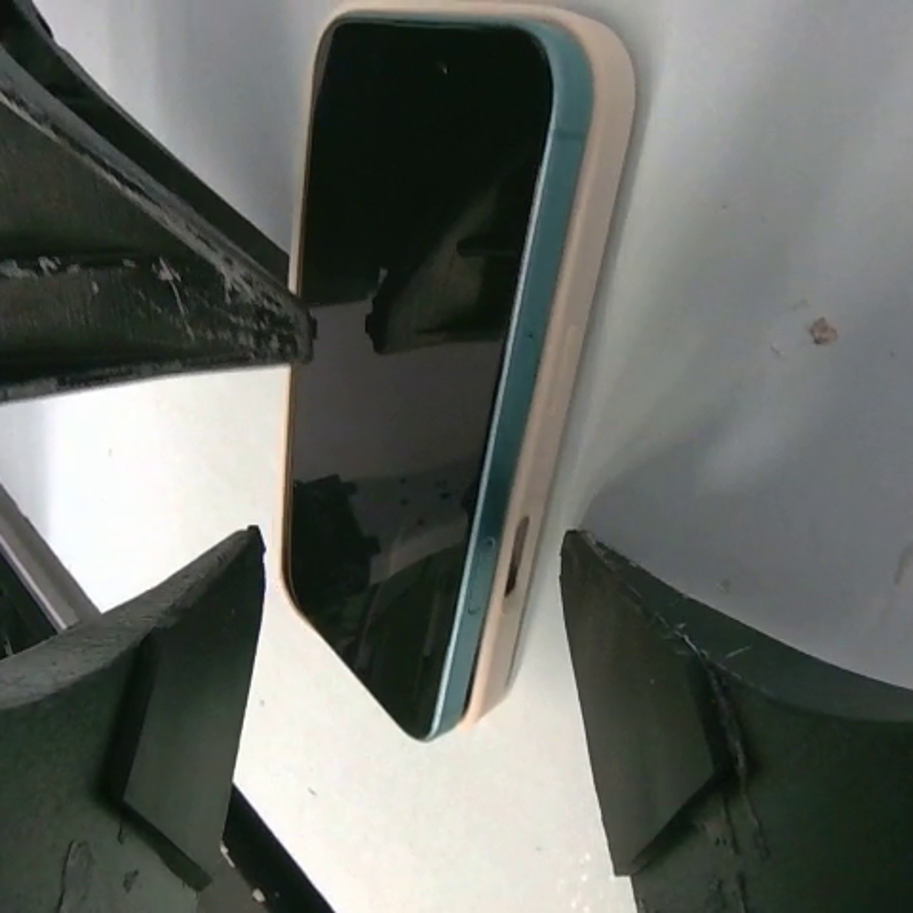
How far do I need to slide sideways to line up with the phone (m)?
Right: 0.010 m

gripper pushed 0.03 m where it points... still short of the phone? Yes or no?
Yes

